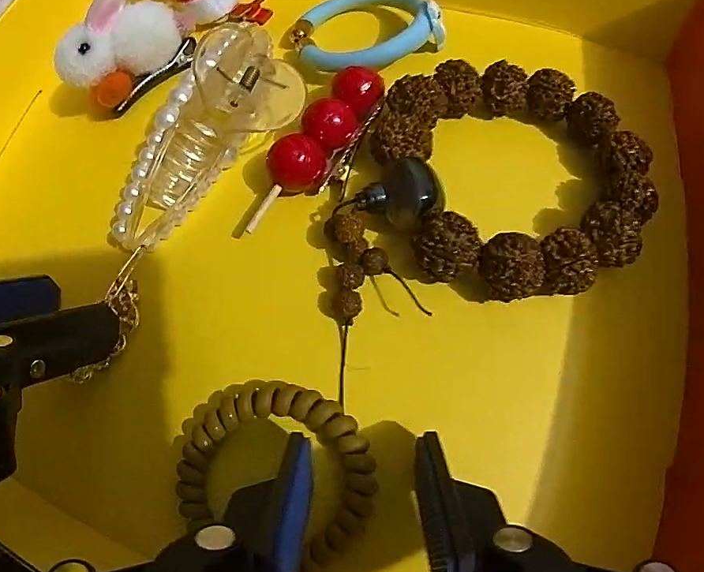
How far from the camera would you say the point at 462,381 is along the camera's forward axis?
0.133 m

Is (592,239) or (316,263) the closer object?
(592,239)

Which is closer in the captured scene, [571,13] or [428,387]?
[428,387]

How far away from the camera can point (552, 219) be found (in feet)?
0.490

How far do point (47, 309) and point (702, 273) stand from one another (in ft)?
0.739

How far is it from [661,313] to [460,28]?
0.473 ft

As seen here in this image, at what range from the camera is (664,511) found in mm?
111

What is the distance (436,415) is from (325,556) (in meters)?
0.049

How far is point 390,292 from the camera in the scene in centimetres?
14.5

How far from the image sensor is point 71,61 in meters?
0.162

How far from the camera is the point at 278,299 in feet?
0.487

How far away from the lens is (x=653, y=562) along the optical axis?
61 mm

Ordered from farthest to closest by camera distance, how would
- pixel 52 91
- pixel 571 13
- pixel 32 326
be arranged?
pixel 52 91
pixel 571 13
pixel 32 326

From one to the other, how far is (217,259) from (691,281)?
16.0 centimetres

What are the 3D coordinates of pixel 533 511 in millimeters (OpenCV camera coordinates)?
(50, 61, 117)

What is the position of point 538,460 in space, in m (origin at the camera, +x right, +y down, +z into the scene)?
(0.052, 0.048, 0.122)

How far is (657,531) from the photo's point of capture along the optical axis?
0.361 feet
